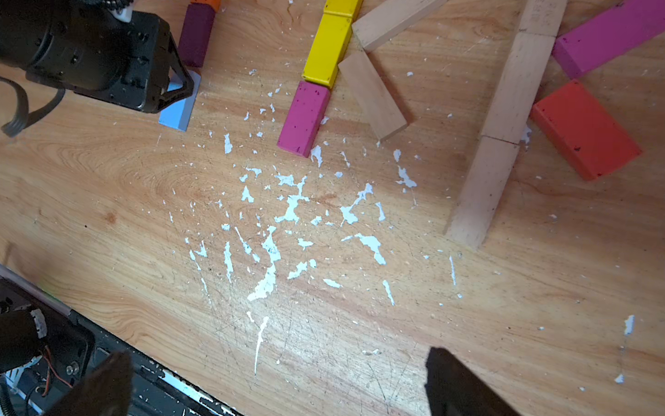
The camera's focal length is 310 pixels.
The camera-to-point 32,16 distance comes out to 146 mm.
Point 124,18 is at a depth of 209 mm.
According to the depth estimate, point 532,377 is 252 mm from the camera.
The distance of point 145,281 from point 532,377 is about 355 mm.
